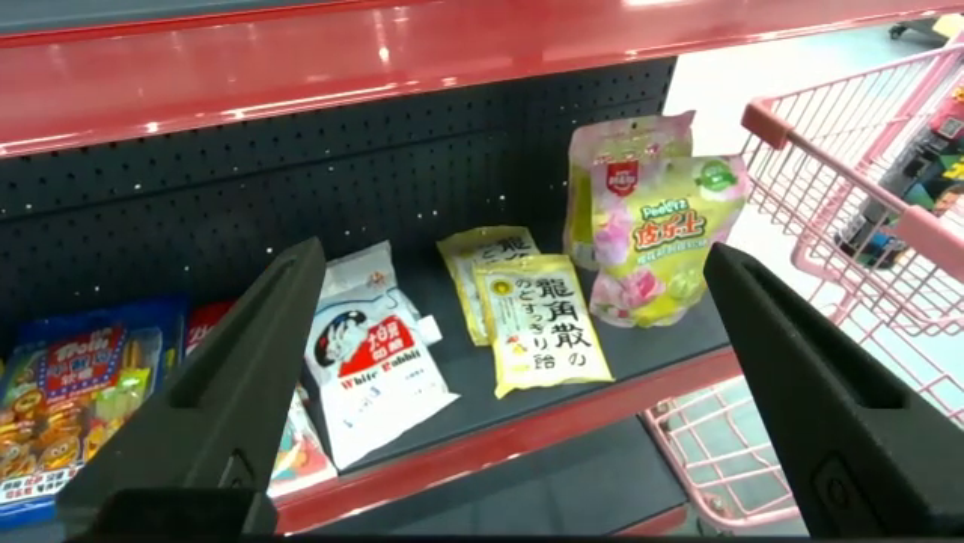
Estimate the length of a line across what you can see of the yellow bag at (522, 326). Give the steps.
Real size ~ 12.2 cm
Edges: (488, 332), (587, 315)
Apparent size = sqrt((587 - 488)**2 + (332 - 315)**2) = 100 px
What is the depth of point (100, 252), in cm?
55.3
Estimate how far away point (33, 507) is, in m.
0.431
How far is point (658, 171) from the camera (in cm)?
52.0
